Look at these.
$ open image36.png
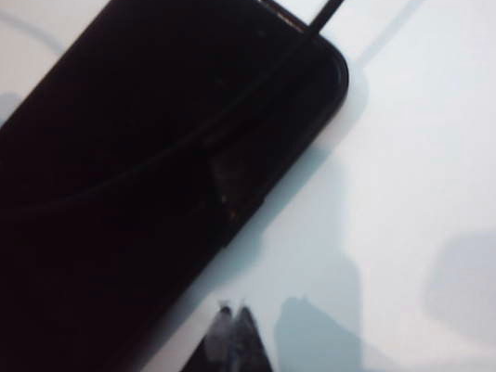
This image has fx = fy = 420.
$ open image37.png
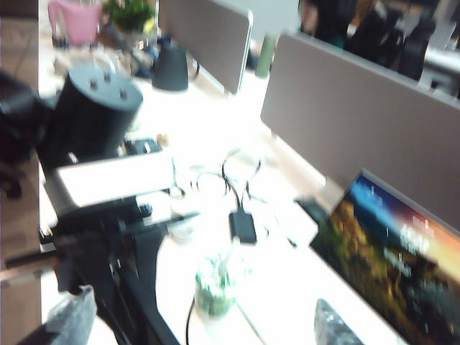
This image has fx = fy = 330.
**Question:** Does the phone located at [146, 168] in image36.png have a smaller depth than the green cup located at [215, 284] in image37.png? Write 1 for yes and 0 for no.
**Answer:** 1

